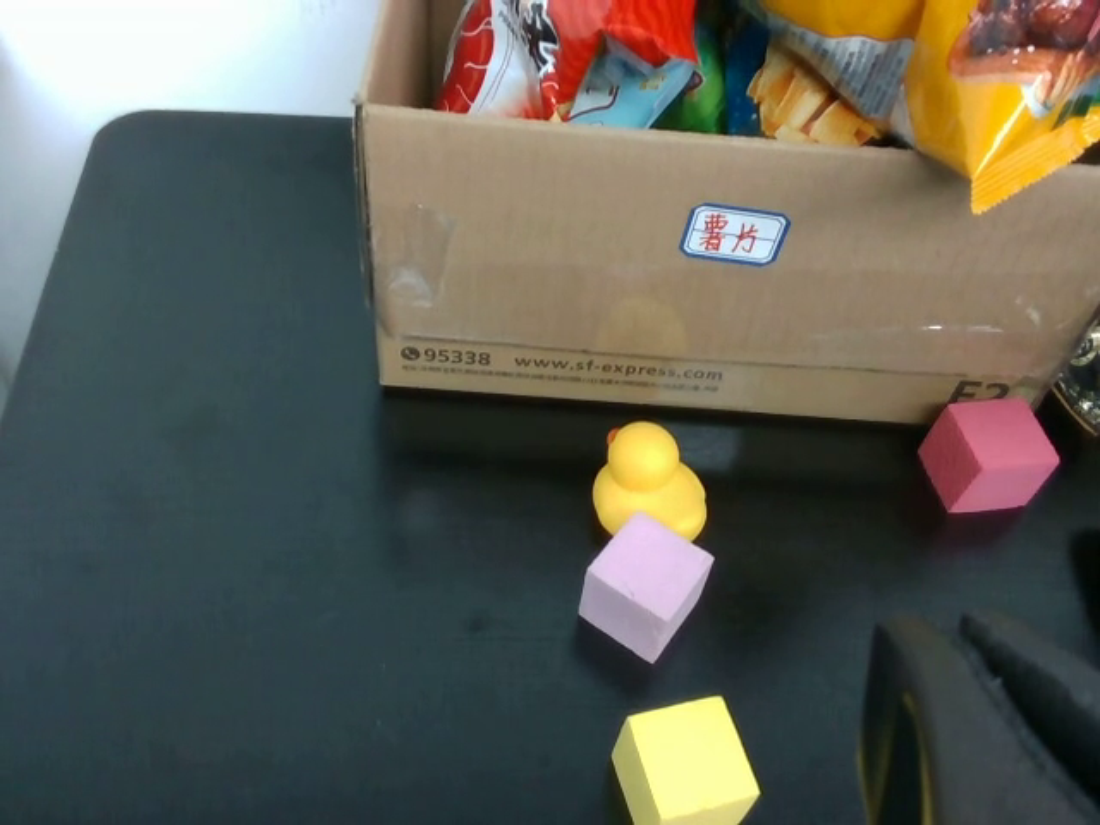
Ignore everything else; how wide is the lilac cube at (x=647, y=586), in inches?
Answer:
About 1.7 in, judging by the image.
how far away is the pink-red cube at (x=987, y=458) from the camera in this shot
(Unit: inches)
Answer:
The camera is 17.8 in from the pink-red cube at (x=987, y=458).
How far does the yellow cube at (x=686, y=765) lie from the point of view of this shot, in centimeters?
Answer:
Roughly 35.2 cm from the viewpoint.
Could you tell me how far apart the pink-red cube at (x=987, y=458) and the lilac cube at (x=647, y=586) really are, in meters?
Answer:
The distance is about 0.169 m.
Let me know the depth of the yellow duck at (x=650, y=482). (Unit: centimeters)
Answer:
Looks like 43.7 cm.
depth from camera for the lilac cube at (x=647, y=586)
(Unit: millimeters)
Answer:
About 398 mm from the camera.
